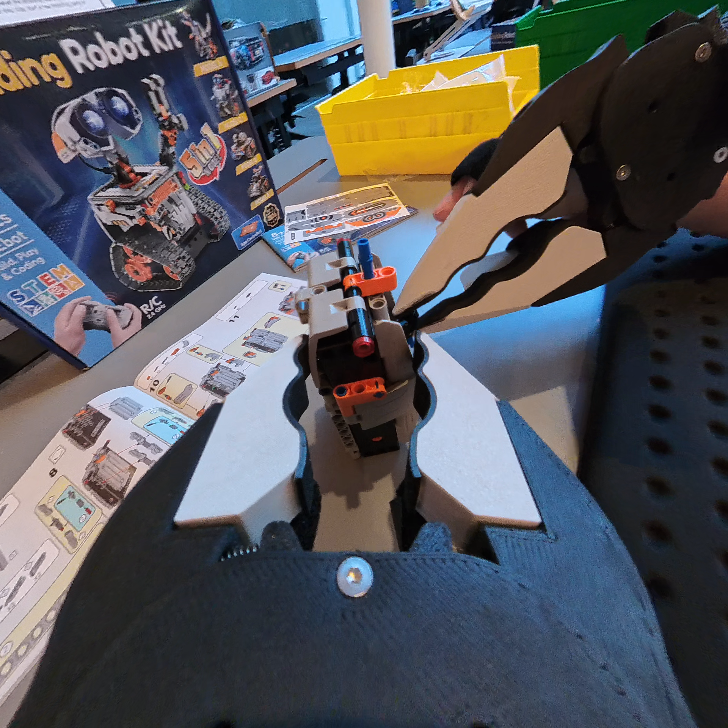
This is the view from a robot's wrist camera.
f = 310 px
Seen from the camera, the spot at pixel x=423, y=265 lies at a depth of 15 cm.
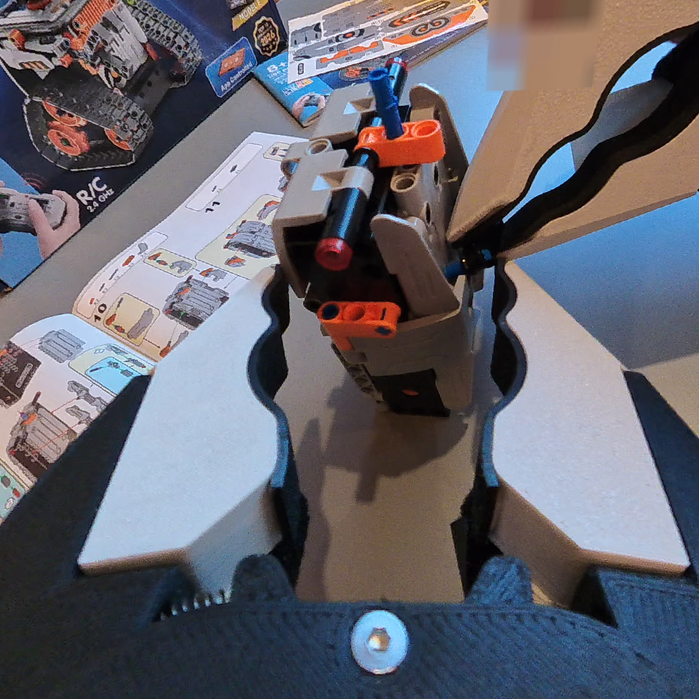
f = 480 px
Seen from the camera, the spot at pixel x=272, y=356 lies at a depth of 11 cm.
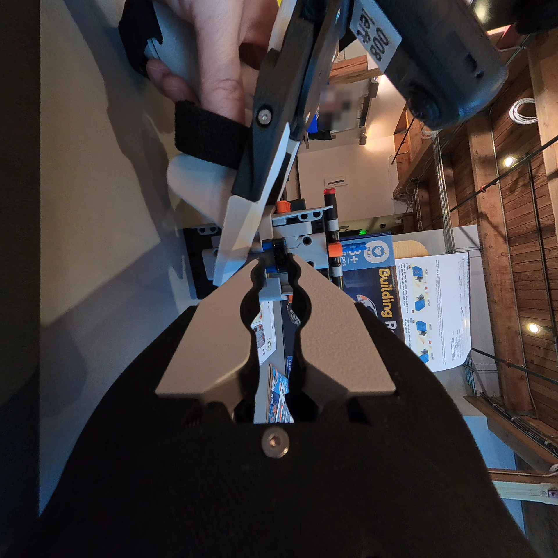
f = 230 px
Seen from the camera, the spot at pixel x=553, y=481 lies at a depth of 228 cm.
